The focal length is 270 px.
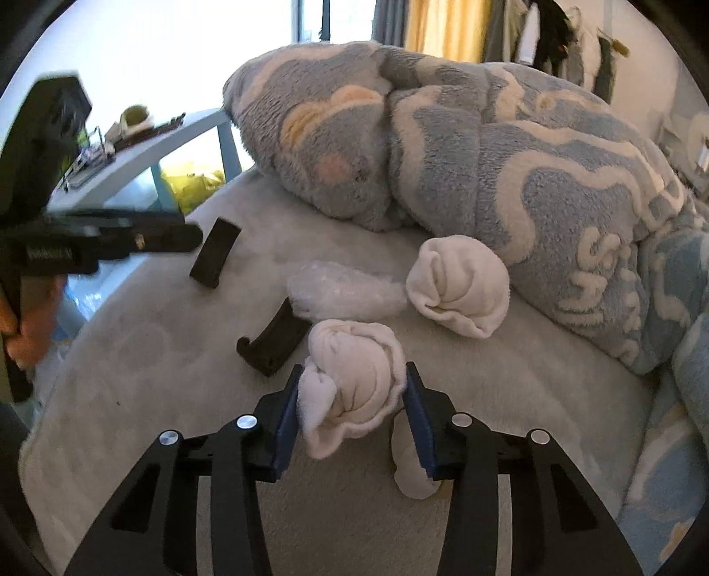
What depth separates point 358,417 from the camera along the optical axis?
0.10 metres

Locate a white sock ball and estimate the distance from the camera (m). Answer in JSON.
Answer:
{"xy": [350, 390], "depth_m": 0.098}

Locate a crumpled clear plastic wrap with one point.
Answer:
(346, 290)

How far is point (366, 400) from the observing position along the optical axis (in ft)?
0.32

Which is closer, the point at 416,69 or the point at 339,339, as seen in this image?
the point at 339,339

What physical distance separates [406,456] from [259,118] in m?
0.23

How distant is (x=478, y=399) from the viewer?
5.37 inches

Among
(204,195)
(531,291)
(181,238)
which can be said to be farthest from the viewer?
(204,195)

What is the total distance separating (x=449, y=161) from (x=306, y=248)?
12.0cm

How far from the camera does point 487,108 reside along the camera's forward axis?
0.16 meters

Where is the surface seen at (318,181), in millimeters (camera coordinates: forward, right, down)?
(189, -26, -87)

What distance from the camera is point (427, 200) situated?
17.3cm

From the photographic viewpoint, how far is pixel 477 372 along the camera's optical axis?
5.82 inches

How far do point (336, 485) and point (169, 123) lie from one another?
0.82m

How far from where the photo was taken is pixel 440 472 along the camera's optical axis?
6.1 centimetres

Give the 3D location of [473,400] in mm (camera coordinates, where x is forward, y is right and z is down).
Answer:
(136, 68, 57)

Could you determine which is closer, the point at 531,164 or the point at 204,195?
the point at 531,164

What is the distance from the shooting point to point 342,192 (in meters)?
0.20

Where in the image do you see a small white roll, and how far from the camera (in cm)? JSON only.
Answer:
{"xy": [410, 461], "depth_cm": 10.9}

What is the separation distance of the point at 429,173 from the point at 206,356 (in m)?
0.18
